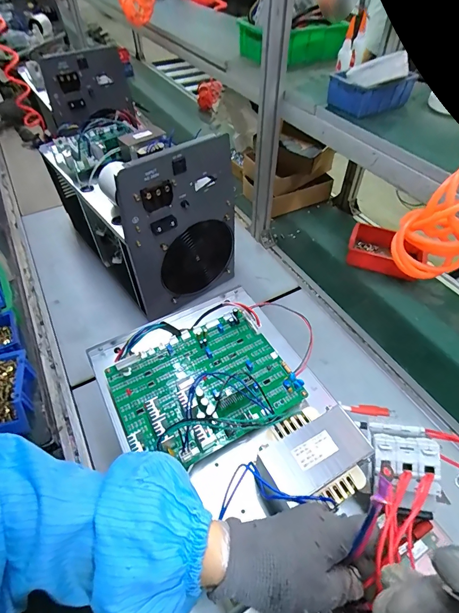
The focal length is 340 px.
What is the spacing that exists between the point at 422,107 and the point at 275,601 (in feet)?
2.684

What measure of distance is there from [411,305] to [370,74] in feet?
1.693

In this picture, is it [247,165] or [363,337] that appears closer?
[363,337]

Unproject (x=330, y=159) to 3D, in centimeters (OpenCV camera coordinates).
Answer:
(32.0, -46.4, 108.8)

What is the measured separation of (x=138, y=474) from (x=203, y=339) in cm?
21.8

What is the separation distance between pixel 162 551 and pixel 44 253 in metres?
0.871

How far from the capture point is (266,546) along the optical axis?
0.244m

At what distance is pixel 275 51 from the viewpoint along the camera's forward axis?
68.3cm

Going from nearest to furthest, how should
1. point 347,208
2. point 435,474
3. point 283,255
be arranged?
point 435,474, point 283,255, point 347,208

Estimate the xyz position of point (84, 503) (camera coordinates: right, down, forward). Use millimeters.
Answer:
(-104, 141, 248)

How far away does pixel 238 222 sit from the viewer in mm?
1048

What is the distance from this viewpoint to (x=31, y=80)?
114.8cm

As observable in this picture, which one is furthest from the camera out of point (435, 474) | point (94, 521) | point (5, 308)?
point (5, 308)

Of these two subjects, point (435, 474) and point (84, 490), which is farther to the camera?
point (435, 474)

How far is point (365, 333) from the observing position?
80.8 cm

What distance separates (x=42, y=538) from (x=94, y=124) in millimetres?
814

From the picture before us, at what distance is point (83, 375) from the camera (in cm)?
74.0

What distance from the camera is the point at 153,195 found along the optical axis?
1.988ft

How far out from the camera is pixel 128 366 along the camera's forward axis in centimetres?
44.6

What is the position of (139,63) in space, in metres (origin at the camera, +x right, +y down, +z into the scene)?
(-0.558, -1.505, 2.132)

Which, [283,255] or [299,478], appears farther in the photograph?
[283,255]

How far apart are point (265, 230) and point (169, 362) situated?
0.635 m

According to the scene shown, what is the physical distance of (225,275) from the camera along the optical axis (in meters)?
0.880
